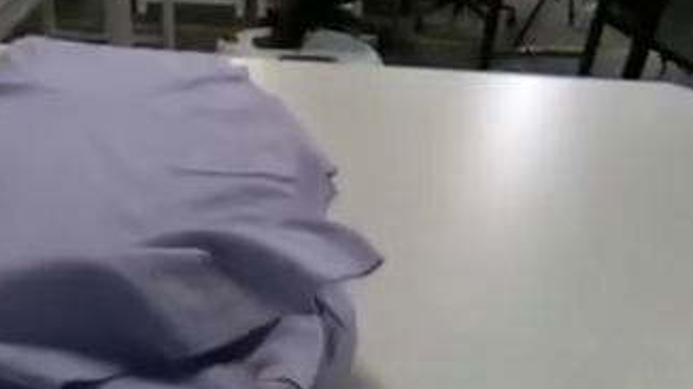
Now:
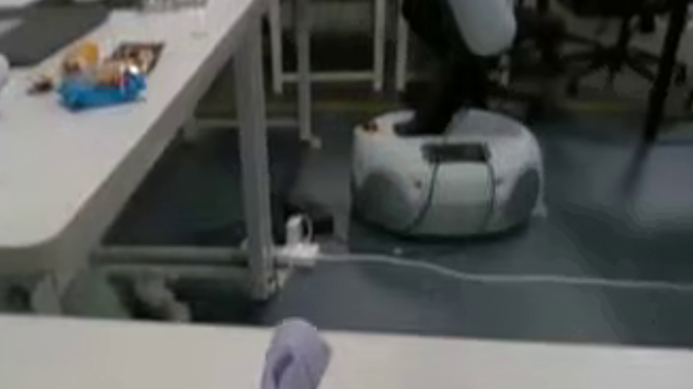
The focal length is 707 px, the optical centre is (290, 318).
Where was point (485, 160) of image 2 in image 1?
[332, 62]
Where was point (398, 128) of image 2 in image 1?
[257, 41]
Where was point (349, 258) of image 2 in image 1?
hidden
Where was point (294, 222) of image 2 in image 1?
hidden
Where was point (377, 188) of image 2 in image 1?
hidden
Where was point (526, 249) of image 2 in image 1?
hidden
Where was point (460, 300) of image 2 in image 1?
hidden
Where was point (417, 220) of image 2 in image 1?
hidden
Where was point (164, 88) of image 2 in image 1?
out of view
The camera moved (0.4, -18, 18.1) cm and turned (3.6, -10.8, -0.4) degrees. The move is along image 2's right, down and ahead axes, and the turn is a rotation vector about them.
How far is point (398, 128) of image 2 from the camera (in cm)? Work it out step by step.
In image 1: (257, 41)
Lens distortion: small
Corrected for the turn = (257, 41) rotated by (-3.6, 10.8, 0.4) degrees = (392, 89)
Parallax in y = 89 - 128 = -39 px
Pixels from centre = 89 - 318 = -229 px
Depth = (focal length * move down - pixels from centre * move ahead) / parallax = (707 * (-18) - (-229) * 18.1) / (-39) = (-12726 - (-4144.9)) / (-39) = -8581.1 / (-39) = 220.0 cm
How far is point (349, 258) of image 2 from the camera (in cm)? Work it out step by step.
In image 1: hidden, so can't triangulate
Depth by eye ≈ 205.9 cm
